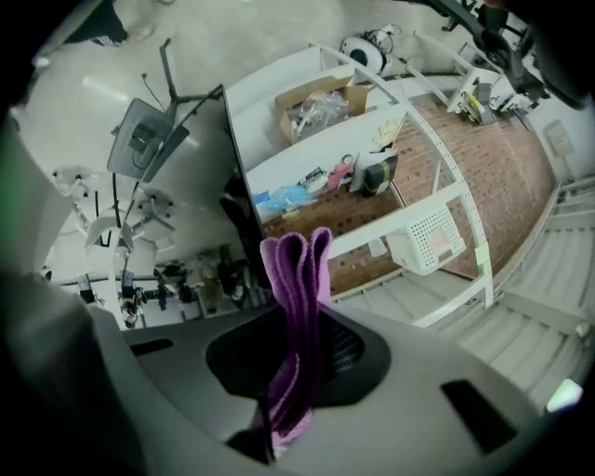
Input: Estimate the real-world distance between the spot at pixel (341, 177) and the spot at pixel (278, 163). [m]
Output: 0.43 m
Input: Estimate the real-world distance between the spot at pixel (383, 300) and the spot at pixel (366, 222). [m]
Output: 0.59 m
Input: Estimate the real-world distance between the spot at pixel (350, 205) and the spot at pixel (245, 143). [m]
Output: 0.90 m
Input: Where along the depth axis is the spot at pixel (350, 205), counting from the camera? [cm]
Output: 109 cm
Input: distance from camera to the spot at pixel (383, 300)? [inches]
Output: 29 in
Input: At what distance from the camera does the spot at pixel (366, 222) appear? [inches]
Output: 42 in
